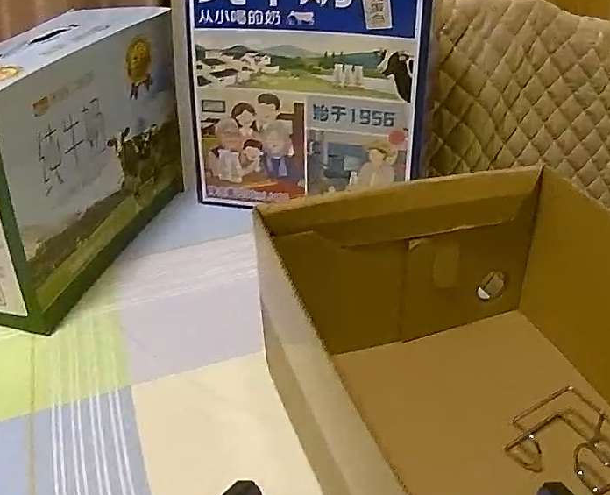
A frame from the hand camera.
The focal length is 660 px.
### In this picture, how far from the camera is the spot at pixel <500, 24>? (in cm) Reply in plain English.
The estimated depth of the spot at pixel <500, 24> from the camera is 70.0 centimetres.

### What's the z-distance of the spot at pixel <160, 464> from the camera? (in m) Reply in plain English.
The estimated depth of the spot at pixel <160, 464> from the camera is 0.387 metres.

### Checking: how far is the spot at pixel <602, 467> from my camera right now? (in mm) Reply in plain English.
From the viewpoint of this photo, the spot at pixel <602, 467> is 363 millimetres away.

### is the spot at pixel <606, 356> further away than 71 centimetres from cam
no

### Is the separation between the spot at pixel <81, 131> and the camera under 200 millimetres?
no

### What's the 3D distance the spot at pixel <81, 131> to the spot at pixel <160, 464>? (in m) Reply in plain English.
Measured point to point, the spot at pixel <81, 131> and the spot at pixel <160, 464> are 0.276 metres apart.

